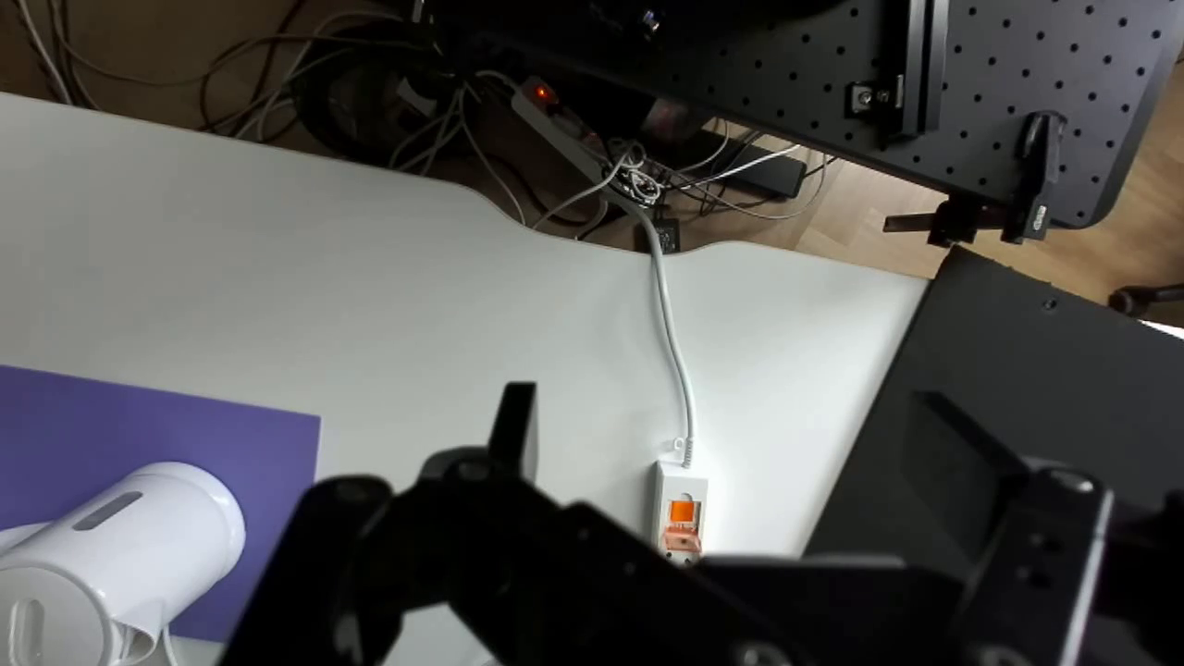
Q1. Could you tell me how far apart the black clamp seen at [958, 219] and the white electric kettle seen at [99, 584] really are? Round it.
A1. 0.77 metres

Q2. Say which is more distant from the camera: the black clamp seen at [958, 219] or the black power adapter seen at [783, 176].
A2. the black power adapter

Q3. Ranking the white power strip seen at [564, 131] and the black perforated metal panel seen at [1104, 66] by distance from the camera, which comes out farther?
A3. the white power strip

